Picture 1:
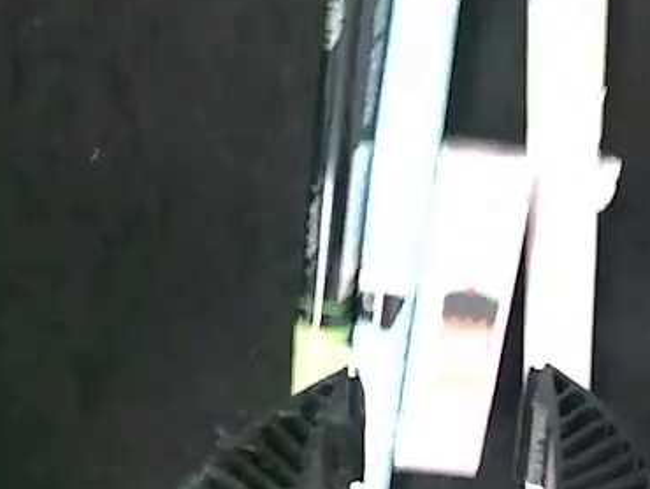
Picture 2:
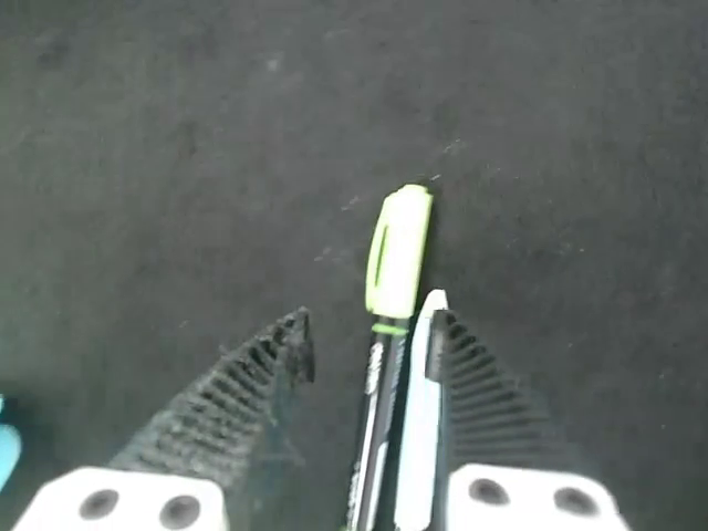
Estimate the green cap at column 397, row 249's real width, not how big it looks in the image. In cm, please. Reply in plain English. It's about 1.7 centimetres across.
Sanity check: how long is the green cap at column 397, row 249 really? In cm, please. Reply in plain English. Looks like 4.4 centimetres.
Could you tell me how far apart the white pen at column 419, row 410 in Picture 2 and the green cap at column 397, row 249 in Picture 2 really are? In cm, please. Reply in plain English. Roughly 5.4 centimetres in a straight line.
